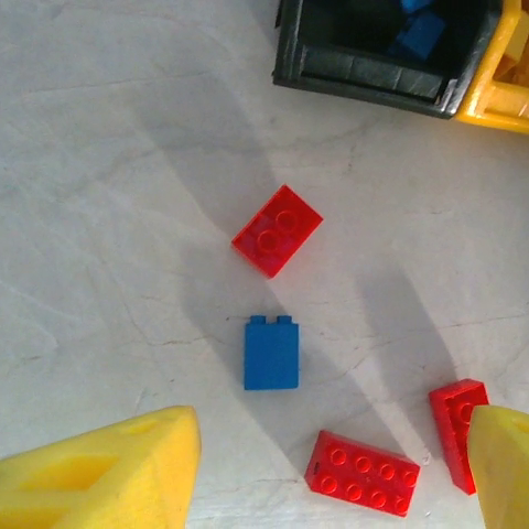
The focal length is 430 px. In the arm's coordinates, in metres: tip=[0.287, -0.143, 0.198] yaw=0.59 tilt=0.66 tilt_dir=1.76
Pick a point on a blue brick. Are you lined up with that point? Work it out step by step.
Blue brick: pixel (269, 342)
Where the gripper would land if it went straight down: (249, 366)
Error right in the image ≈ 0.012 m
Error up in the image ≈ 0.014 m
Image right, in the arm's axes = (cos(yaw), sin(yaw)) = (cos(0.59), sin(0.59)) = (0.831, 0.556)
Image up, in the arm's axes = (-sin(yaw), cos(yaw)) = (-0.556, 0.831)
Move = error right × image right + error up × image up = 0.012 × (0.831, 0.556) + 0.014 × (-0.556, 0.831) = (0.002, 0.018) m
Target = tip + move = (0.287, -0.143) + (0.002, 0.018) = (0.289, -0.125) m
Distance to move = √(0.002² + 0.018²) = 0.018 m
Lined up (within 0.02 m)? 0.018 < 0.02, so yes
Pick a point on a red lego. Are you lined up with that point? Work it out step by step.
Red lego: pixel (351, 471)
Where the gripper would land if it went straight down: (249, 366)
Error right in the image ≈ 0.059 m
Error up in the image ≈ -0.061 m
Image right, in the arm's axes = (cos(yaw), sin(yaw)) = (cos(0.59), sin(0.59)) = (0.831, 0.556)
Image up, in the arm's axes = (-sin(yaw), cos(yaw)) = (-0.556, 0.831)
Move = error right × image right + error up × image up = 0.059 × (0.831, 0.556) + (-0.061) × (-0.556, 0.831) = (0.083, -0.018) m
Target = tip + move = (0.287, -0.143) + (0.083, -0.018) = (0.370, -0.161) m
Distance to move = √(0.083² + (-0.018)²) = 0.085 m
Lined up (within 0.02 m)? 0.085 ≥ 0.02, so no
